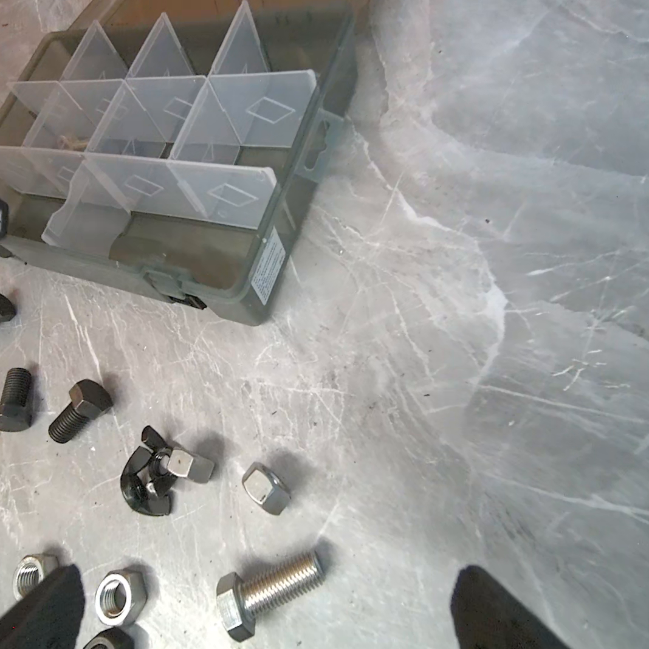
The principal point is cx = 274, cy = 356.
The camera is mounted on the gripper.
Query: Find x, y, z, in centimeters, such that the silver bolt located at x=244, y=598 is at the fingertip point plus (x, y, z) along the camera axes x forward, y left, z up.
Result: (9.5, 0.9, -5.6)
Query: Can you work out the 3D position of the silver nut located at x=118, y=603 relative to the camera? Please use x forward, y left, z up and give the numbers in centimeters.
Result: (22.8, 8.2, -13.1)
